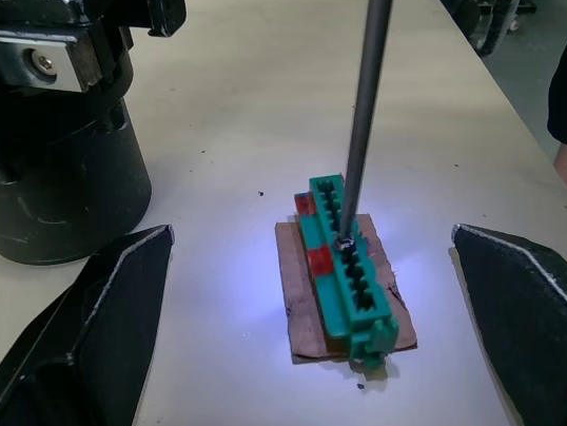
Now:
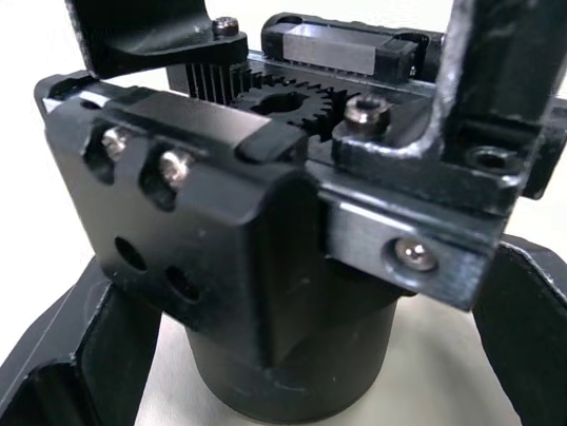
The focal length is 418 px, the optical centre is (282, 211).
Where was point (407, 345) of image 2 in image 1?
[163, 212]
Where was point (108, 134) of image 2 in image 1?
out of view
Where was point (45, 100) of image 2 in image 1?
out of view
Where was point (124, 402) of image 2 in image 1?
on the gripper
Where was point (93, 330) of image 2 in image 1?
on the gripper
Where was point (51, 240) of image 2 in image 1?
out of view
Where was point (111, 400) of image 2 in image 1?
on the gripper
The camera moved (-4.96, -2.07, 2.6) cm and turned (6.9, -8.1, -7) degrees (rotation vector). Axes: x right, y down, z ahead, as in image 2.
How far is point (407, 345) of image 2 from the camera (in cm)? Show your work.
Match in image 1: (163, 212)
Lens distortion: small
Corrected for the turn = (163, 212) rotated by (-6.9, 8.1, 7) degrees = (222, 251)
Shift in x = 222 - 407 = -185 px
Pixels from centre = 222 - 282 = -60 px
Depth = (focal length * move right - pixels from centre * move ahead) / shift = (418 * (-4.96) - (-60) * 2.6) / (-185) = (-2073.28 - (-156)) / (-185) = -1917.28 / (-185) = 10.4 cm
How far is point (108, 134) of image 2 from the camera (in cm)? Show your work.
Match in image 1: out of view, so can't triangulate
Depth ~ 5.5 cm
